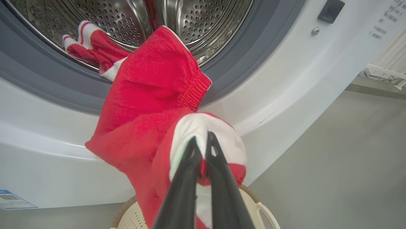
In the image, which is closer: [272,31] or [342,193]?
[272,31]

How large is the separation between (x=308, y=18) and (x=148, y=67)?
16.7 centimetres

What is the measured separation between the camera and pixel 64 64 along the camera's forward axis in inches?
7.65

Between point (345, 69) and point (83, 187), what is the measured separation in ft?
1.543

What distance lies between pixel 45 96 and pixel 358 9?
1.122 ft

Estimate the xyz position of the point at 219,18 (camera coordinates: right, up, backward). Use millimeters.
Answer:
(49, 260, -431)

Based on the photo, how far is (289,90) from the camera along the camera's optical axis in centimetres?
21.2

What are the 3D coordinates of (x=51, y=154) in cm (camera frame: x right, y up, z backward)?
(-20.6, -5.9, -20.3)

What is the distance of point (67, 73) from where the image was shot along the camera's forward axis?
0.624ft

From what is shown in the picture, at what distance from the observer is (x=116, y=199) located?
36.9cm

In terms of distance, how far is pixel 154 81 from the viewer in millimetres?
156

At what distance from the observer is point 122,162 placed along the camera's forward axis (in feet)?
0.434

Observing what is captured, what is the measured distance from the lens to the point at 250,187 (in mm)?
492

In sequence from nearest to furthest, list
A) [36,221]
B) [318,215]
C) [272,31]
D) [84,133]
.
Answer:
[272,31] → [84,133] → [36,221] → [318,215]

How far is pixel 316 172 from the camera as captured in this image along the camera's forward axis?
586mm

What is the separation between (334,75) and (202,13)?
1.180ft

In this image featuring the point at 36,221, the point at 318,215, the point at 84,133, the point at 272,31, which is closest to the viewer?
the point at 272,31

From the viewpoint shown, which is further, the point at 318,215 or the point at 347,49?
the point at 318,215

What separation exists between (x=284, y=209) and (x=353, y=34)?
50.1 cm

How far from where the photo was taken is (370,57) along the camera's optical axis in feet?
0.578

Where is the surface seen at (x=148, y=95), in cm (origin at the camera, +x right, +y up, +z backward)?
(-5.5, 1.6, -15.9)

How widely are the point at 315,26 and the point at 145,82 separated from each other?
0.186m

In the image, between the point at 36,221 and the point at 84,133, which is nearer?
the point at 84,133
